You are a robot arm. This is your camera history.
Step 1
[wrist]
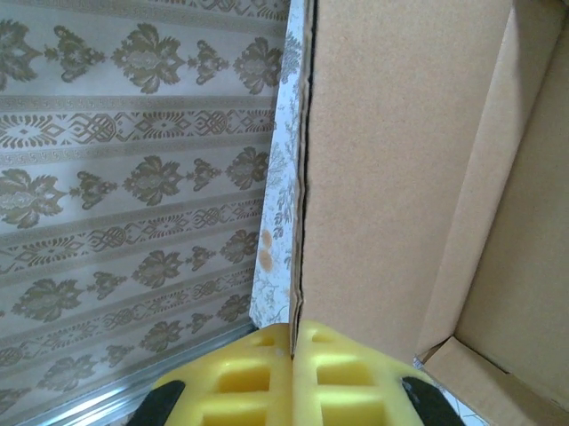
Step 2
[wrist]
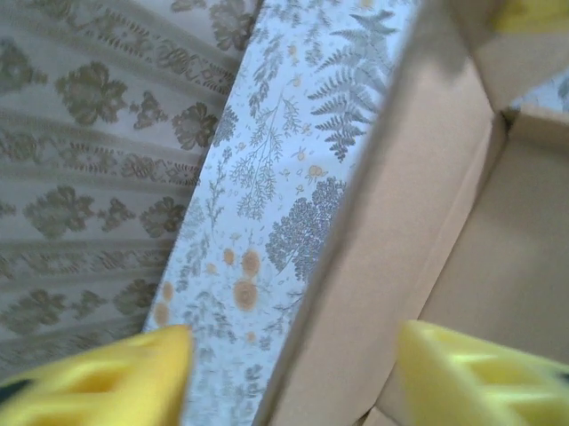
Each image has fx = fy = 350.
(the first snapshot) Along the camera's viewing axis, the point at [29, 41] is two hundred ninety-nine millimetres out.
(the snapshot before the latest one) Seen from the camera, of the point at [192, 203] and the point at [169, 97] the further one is the point at [192, 203].
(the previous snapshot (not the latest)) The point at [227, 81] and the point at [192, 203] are one hundred seventy millimetres apart.
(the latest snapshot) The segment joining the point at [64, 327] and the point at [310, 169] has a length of four hundred three millimetres.
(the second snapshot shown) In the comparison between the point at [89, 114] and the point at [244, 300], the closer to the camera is the point at [89, 114].
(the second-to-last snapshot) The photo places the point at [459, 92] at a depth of one hundred sixty-nine millimetres.
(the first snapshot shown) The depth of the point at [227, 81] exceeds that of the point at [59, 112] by eighty-seven millimetres.
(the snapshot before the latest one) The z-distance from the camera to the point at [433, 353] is two hundred ninety-three millimetres.
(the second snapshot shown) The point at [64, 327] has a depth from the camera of four hundred seventy-four millimetres.
